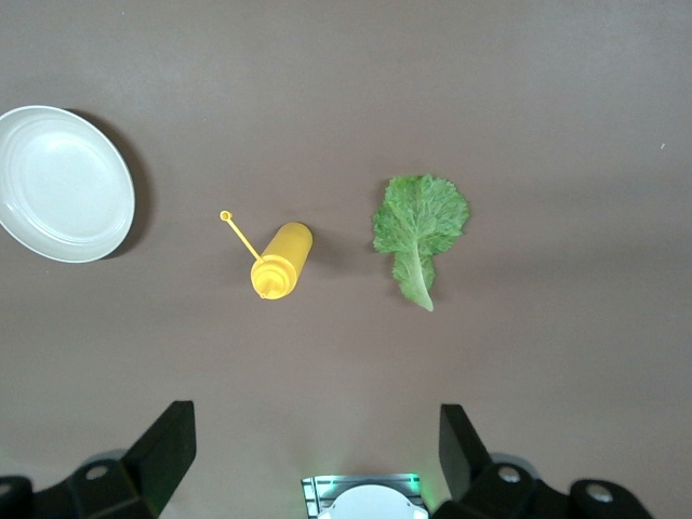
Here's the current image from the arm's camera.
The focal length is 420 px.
Prompt: sideways and vertical correction to aim the gripper at the lettuce located at x=421, y=223?
Response: right by 10.4 centimetres and up by 6.5 centimetres

Prompt: Find the distance between the lettuce located at x=421, y=223 and the camera.
Response: around 52.0 centimetres

